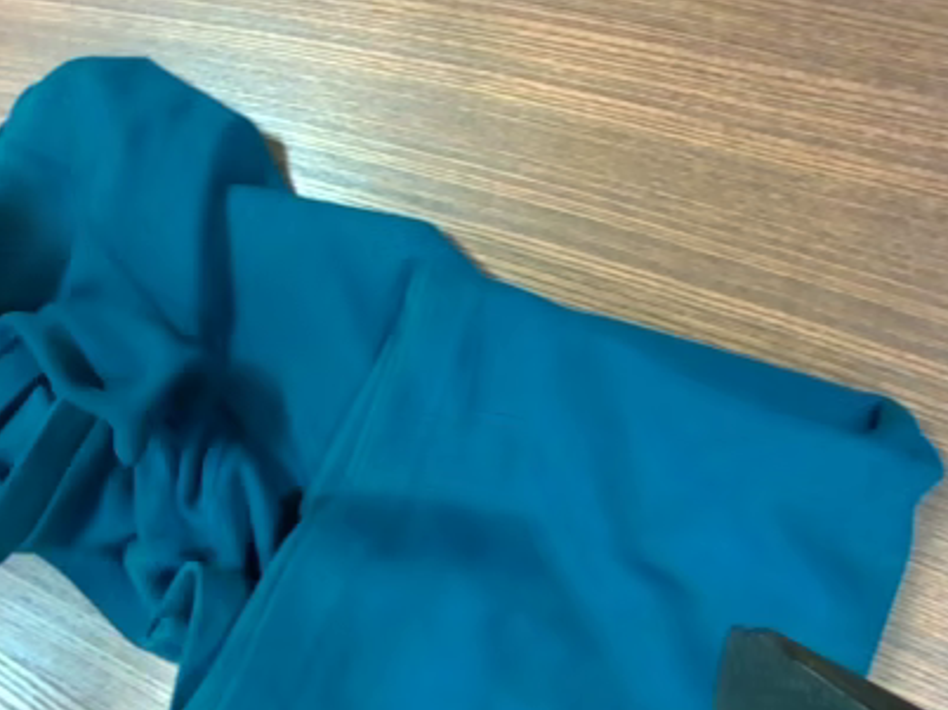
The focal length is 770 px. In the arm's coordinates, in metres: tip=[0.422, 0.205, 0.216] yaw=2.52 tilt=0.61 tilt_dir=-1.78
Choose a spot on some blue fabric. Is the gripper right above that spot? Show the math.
Blue fabric: pixel (428, 498)
Going straight down, the gripper lands at: (510, 538)
Offset right in the image ≈ -0.031 m
Offset up in the image ≈ 0.014 m
Image right, in the arm's axes = (cos(yaw), sin(yaw)) = (cos(2.52), sin(2.52)) = (-0.813, 0.582)
Image up, in the arm's axes = (-sin(yaw), cos(yaw)) = (-0.582, -0.813)
Move = offset right * image right + offset up * image up = -0.031 * (-0.813, 0.582) + 0.014 * (-0.582, -0.813) = (0.017, -0.029) m
New position = tip + move = (0.422, 0.205) + (0.017, -0.029) = (0.439, 0.176) m
Distance to move = sqrt(0.017^2 + (-0.029)^2) = 0.034 m
Lined up (within 0.02 m)? 0.034 >= 0.02, so no
